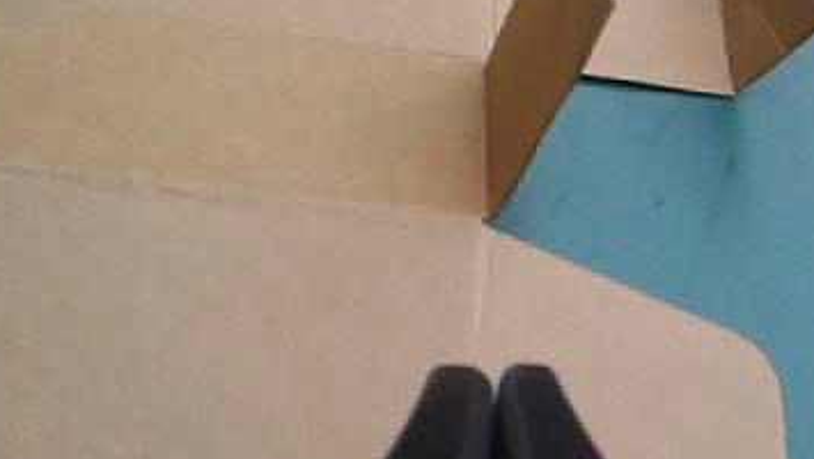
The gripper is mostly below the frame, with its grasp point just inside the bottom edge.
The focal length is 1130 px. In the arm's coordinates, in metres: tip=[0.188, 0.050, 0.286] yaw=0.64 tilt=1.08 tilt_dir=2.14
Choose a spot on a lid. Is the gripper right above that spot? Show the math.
Lid: pixel (95, 411)
Going straight down, the gripper lands: below the picture
Offset right in the picture ≈ -0.085 m
Offset up in the picture ≈ 0.101 m
Picture right, in the arm's axes = (cos(yaw), sin(yaw)) = (cos(0.64), sin(0.64)) = (0.802, 0.597)
Picture up, in the arm's axes = (-sin(yaw), cos(yaw)) = (-0.597, 0.802)
Move = offset right × picture right + offset up × picture up = -0.085 × (0.802, 0.597) + 0.101 × (-0.597, 0.802) = (-0.128, 0.030) m
Goal = tip + move = (0.188, 0.050) + (-0.128, 0.030) = (0.060, 0.080) m
Length of the move = √((-0.128)² + 0.030²) = 0.131 m
Lined up (within 0.02 m)? 0.131 ≥ 0.02, so no
